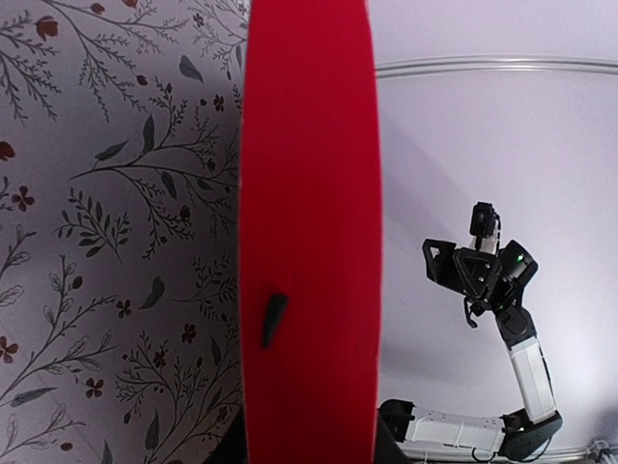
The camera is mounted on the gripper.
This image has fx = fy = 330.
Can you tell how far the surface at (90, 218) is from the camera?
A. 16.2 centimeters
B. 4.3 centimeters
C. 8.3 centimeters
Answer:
A
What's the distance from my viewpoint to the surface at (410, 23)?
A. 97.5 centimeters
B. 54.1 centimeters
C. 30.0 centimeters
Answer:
B
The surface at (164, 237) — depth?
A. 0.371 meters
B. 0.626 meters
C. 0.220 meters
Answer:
C
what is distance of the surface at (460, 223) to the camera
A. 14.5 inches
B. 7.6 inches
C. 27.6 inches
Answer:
C
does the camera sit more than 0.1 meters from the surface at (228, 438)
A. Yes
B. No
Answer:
B
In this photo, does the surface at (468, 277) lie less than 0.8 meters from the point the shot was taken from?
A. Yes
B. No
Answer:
A
